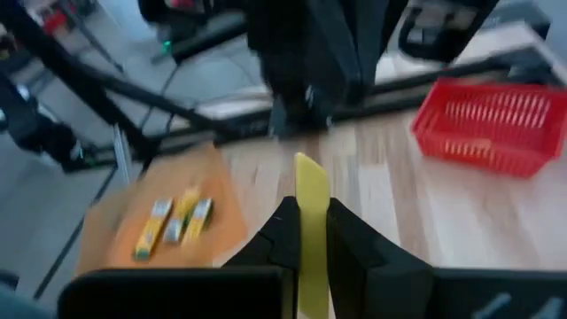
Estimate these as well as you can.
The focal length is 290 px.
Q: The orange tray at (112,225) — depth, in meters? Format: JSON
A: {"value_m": 0.517}
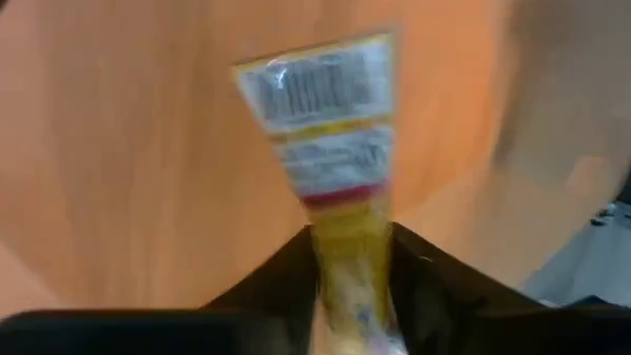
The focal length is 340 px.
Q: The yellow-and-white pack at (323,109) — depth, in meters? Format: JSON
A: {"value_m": 0.078}
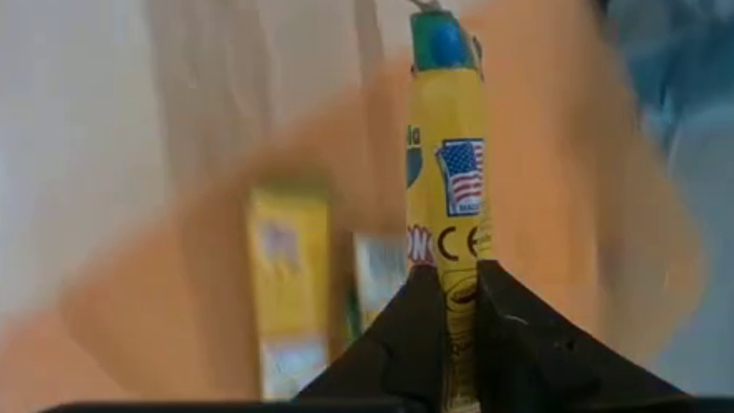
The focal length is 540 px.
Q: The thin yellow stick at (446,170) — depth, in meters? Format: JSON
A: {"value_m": 0.093}
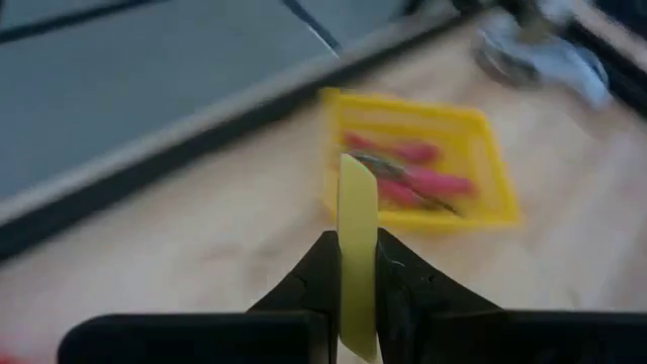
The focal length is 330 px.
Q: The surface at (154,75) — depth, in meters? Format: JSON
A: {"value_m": 1.151}
